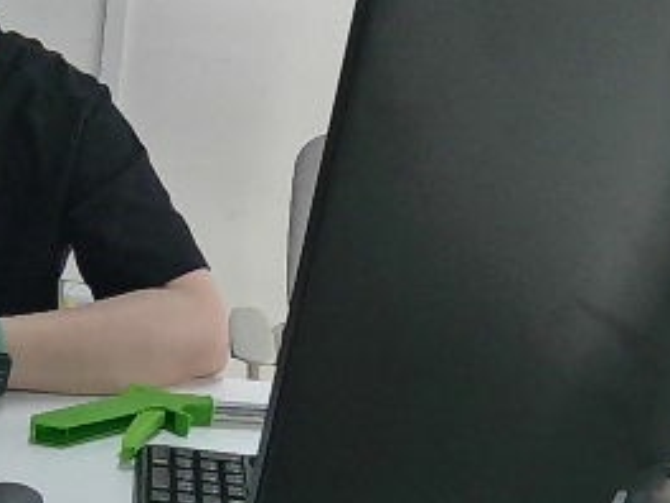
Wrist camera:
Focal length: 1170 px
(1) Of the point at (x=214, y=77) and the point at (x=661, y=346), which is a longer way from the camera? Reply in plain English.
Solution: Depth comparison of the point at (x=214, y=77) and the point at (x=661, y=346): the farther is the point at (x=214, y=77).
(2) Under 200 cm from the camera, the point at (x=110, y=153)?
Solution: Yes.
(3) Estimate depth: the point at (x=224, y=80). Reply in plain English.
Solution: From the viewpoint of this photo, the point at (x=224, y=80) is 227.6 cm away.
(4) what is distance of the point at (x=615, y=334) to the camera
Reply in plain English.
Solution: The range from the camera to the point at (x=615, y=334) is 50.4 cm.
